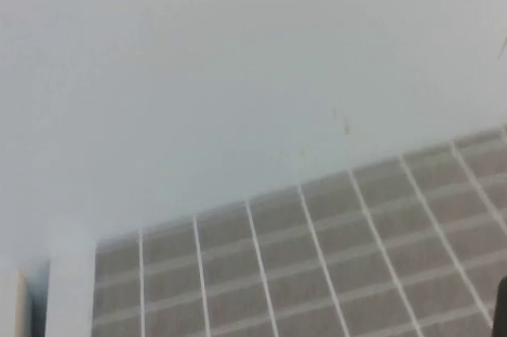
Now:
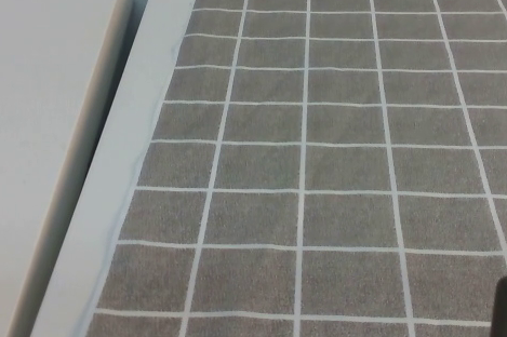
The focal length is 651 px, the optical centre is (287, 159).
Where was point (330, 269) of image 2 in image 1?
out of view
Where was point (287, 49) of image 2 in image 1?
out of view
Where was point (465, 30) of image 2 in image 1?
[351, 273]
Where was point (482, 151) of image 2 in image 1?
out of view
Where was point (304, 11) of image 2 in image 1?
[200, 287]
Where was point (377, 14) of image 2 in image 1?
[268, 272]
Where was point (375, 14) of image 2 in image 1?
[266, 273]
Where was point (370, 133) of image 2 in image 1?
out of view
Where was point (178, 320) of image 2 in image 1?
out of view
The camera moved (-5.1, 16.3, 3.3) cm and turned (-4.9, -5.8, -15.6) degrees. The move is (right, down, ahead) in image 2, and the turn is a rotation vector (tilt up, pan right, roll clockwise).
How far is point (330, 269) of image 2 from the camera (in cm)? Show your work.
Match in image 1: out of view, so can't triangulate
Depth ≈ 31.8 cm
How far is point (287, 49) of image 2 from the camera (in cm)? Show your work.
Match in image 1: out of view, so can't triangulate
Depth ≈ 47.9 cm
